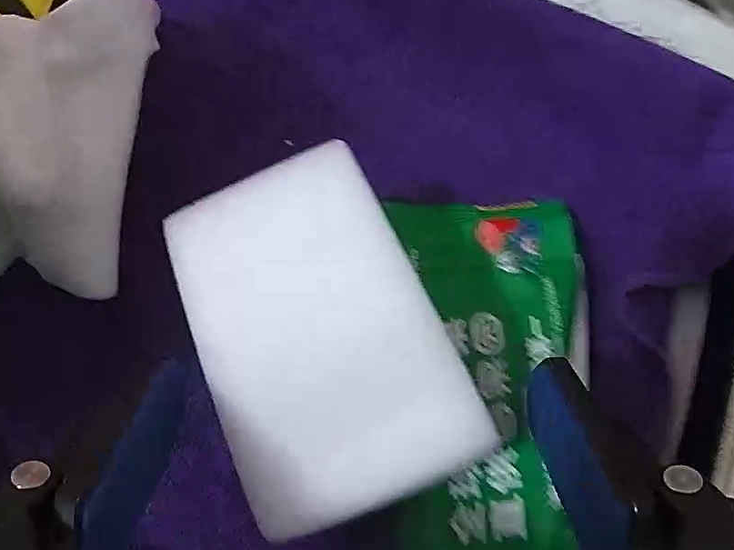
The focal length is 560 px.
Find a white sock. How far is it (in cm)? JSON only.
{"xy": [45, 96], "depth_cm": 13.3}
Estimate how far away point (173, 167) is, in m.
0.171
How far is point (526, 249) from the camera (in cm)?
14.8
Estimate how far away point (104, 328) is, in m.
0.146
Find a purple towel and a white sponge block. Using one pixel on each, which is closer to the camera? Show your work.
Purple towel: at (464, 88), depth ≈ 17.3 cm
White sponge block: at (347, 404), depth ≈ 10.2 cm
Compare the depths: 10.2 < 17.3
Closer: white sponge block
